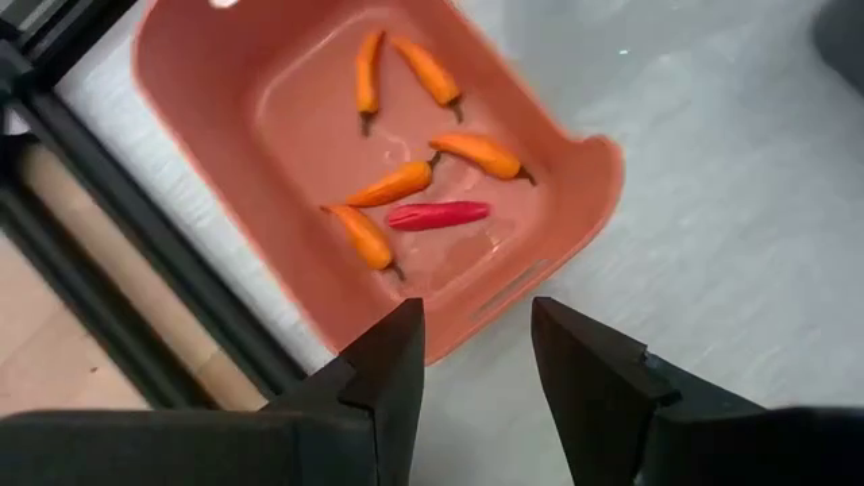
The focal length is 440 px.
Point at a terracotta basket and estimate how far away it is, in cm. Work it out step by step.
Pixel: (567, 203)
Endpoints: (238, 224), (486, 42)
Apparent size = √((486 − 238)² + (224 − 42)²) = 308 px
True size ≈ 14.4 cm
Depth = focal length × true size / apparent size = 440 × 14.4 / 308 = 20.6 cm
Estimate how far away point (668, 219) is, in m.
0.25
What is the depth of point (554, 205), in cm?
24.1
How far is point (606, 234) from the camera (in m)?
0.25
